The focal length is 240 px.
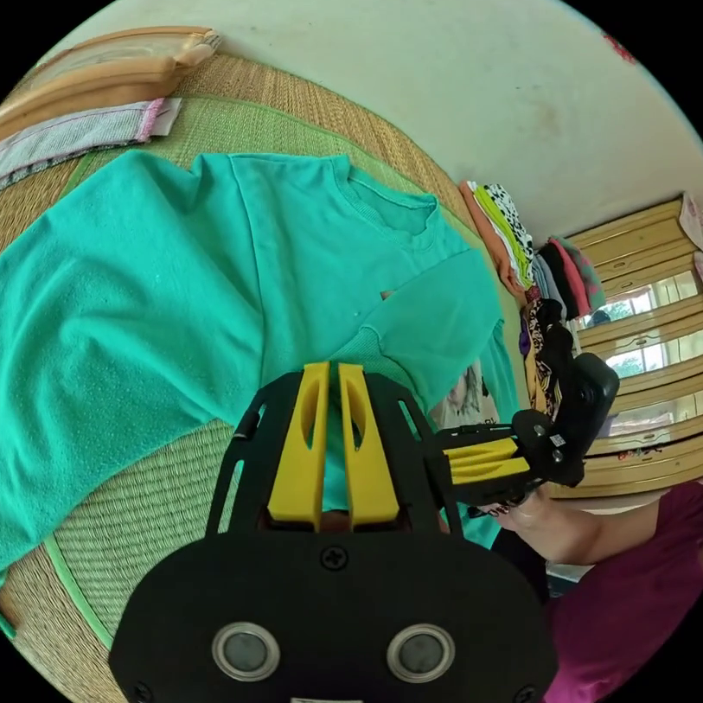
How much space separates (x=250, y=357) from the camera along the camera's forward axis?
14.5cm

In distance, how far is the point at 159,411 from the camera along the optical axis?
113 millimetres

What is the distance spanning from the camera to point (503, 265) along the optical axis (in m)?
0.699

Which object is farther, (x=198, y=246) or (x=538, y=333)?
(x=538, y=333)

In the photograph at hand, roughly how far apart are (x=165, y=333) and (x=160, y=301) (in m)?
0.023

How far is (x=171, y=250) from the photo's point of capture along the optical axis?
0.130 metres

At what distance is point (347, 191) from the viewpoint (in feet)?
0.945

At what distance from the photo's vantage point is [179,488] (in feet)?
0.367

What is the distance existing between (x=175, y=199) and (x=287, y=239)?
0.342 feet

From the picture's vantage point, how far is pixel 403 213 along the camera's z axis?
0.387 m

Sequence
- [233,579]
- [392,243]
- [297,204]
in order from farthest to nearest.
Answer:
1. [392,243]
2. [297,204]
3. [233,579]

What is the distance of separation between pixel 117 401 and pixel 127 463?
0.038 m

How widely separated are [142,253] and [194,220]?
0.178ft

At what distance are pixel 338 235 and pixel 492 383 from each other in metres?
0.395

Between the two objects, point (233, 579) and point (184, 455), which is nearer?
point (233, 579)

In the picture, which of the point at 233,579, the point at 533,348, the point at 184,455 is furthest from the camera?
the point at 533,348

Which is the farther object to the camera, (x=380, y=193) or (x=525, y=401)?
(x=525, y=401)

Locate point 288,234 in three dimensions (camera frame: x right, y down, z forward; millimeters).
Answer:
(-57, -110, 209)

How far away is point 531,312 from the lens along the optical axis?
0.808 meters

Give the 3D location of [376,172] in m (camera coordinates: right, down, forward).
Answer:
(0.050, -0.324, 0.375)

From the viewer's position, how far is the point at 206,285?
139 millimetres

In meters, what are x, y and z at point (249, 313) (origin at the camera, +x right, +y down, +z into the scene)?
(-0.067, -0.026, 0.152)

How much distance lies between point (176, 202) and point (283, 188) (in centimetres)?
11.8
